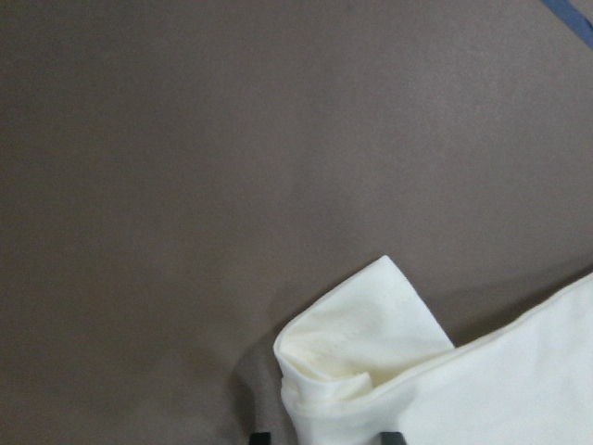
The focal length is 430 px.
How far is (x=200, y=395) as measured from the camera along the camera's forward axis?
0.523ft

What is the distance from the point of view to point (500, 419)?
19.2 centimetres

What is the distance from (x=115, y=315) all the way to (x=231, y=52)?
102 mm

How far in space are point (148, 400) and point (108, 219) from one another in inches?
2.62

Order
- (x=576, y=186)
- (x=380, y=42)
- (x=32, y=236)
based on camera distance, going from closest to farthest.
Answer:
(x=32, y=236) → (x=380, y=42) → (x=576, y=186)

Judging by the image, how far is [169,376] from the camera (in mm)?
157

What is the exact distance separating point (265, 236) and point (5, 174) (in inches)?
3.49

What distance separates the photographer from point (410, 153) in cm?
17.4

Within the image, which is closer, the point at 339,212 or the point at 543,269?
the point at 339,212

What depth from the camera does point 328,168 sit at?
6.51 inches

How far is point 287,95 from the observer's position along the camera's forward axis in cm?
16.1

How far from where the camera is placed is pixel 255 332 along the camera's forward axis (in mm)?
161

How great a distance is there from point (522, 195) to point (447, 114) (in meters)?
0.05

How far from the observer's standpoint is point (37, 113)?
0.472ft

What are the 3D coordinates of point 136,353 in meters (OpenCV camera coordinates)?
(-0.057, 0.046, 0.154)

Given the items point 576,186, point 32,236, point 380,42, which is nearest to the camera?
point 32,236

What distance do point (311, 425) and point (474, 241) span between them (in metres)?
0.10

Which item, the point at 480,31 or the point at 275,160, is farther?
the point at 480,31

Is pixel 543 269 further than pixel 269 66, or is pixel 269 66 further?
pixel 543 269

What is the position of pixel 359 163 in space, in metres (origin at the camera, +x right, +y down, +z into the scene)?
(0.025, -0.024, 0.169)

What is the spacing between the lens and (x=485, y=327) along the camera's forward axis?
0.624 ft

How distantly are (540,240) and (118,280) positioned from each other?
0.581 feet

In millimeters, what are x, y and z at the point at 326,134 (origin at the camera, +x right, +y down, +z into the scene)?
(11, -34, 165)
